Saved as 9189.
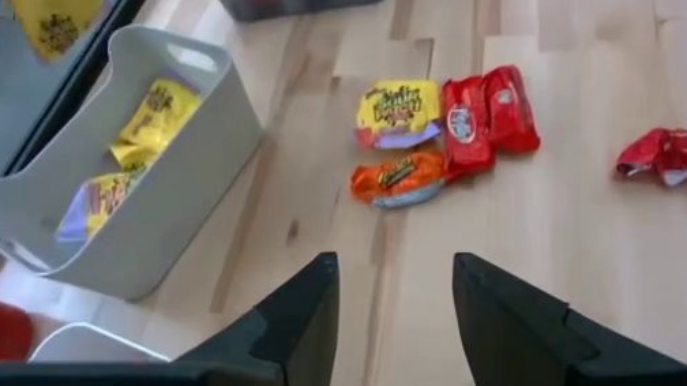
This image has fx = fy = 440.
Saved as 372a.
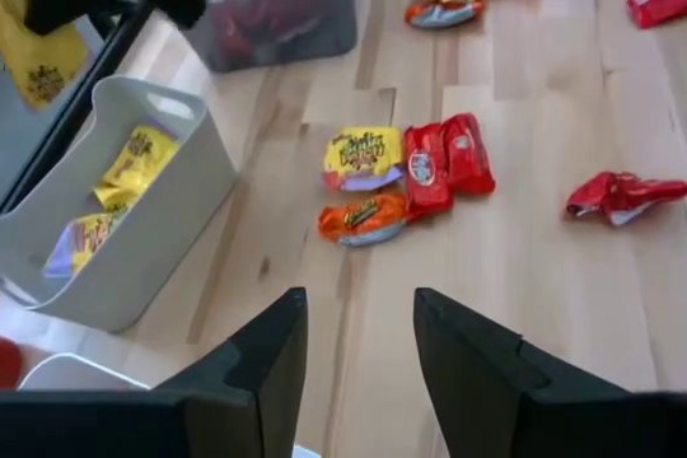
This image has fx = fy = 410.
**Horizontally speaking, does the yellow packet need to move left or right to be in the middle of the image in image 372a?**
right

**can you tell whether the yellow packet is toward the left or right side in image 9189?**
left

